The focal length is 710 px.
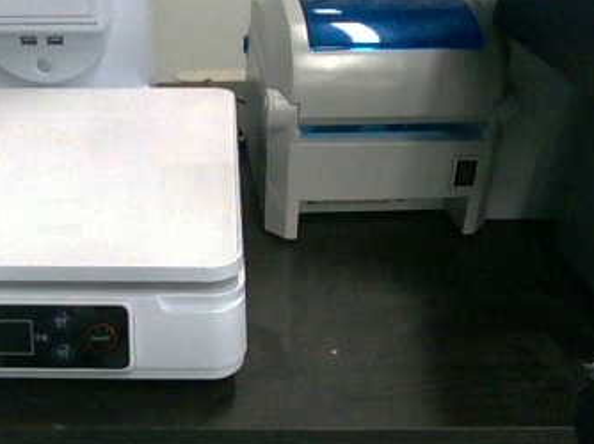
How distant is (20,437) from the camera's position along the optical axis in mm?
373

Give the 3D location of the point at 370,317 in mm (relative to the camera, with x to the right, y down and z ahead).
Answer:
(48, 64, 488)

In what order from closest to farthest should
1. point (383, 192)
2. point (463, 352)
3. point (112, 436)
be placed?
1. point (112, 436)
2. point (463, 352)
3. point (383, 192)

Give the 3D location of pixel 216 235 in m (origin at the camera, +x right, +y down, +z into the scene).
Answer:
(-0.045, 0.007, 0.396)

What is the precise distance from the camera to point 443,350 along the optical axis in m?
0.461

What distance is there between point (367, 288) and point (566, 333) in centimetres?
13.0

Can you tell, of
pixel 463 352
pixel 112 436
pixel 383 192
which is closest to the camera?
pixel 112 436

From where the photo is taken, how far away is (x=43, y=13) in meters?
0.601

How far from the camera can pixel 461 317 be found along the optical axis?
494mm

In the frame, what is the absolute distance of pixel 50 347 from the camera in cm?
36.6

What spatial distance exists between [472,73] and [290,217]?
0.542 feet

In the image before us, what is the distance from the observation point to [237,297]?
1.272 ft

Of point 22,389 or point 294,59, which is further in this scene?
point 294,59

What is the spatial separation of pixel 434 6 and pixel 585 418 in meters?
0.475

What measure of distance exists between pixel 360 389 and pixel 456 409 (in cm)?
5.3

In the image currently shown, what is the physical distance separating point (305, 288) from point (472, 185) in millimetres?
154

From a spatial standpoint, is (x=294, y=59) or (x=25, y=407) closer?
(x=25, y=407)

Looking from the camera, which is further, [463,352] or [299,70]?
[299,70]

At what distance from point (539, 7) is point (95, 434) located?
37.1 cm

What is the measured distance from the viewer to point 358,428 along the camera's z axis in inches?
15.56

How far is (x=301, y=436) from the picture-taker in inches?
15.46

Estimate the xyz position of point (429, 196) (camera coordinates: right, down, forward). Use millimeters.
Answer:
(98, -19, 562)

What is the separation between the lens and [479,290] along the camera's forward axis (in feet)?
1.722
